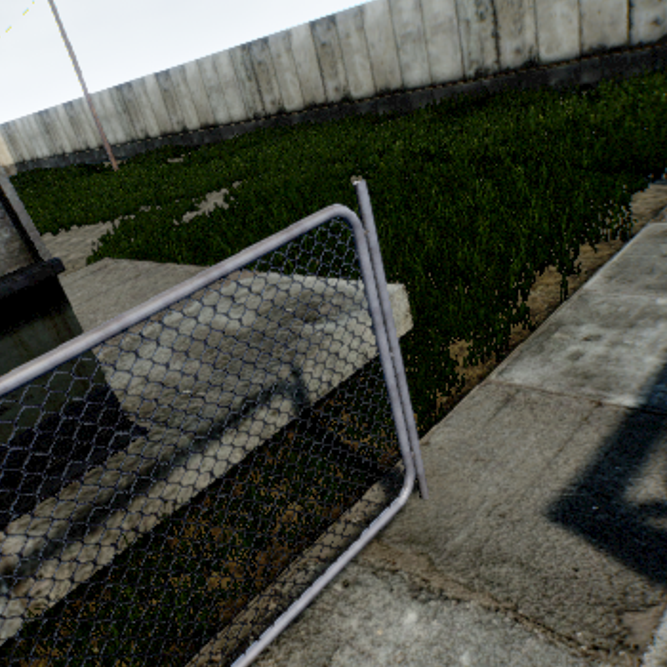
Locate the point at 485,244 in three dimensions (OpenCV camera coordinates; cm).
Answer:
(199, -115, 833)

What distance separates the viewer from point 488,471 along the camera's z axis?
14.3 feet

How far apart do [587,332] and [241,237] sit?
23.1ft

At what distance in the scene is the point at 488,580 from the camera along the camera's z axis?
11.5 feet

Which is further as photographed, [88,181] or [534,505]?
[88,181]

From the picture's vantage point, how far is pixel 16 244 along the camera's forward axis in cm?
447

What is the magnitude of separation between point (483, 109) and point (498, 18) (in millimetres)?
3221

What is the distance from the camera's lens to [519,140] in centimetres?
1354

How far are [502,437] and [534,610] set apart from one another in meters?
1.58

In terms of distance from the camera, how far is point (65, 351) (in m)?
2.24

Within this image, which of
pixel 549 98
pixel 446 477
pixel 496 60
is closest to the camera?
pixel 446 477

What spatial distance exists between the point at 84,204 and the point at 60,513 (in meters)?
19.5

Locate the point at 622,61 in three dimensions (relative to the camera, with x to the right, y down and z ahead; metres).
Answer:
(7.62, -7.15, 17.19)

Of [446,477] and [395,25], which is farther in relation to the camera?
[395,25]

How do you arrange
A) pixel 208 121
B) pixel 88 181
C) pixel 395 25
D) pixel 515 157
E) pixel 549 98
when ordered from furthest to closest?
pixel 208 121, pixel 88 181, pixel 395 25, pixel 549 98, pixel 515 157

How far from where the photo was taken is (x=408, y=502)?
4.25 meters

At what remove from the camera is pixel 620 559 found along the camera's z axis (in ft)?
11.3

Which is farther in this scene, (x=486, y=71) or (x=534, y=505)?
(x=486, y=71)

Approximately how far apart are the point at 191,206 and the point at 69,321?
12.4 meters

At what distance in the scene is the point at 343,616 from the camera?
137 inches

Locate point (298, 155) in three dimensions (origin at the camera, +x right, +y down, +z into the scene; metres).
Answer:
(-1.10, -5.24, 18.47)

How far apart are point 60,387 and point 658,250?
6356 millimetres

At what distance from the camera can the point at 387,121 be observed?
875 inches
